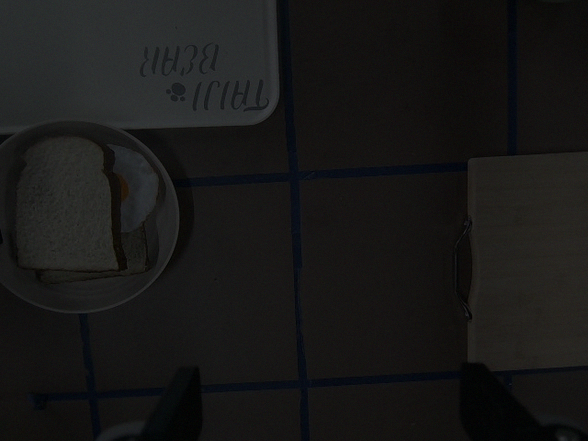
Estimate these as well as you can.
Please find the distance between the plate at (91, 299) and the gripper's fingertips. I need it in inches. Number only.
14.8

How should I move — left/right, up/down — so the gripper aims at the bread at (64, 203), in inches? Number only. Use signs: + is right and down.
(-9.7, -1.8)

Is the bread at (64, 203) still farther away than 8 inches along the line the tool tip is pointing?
Yep

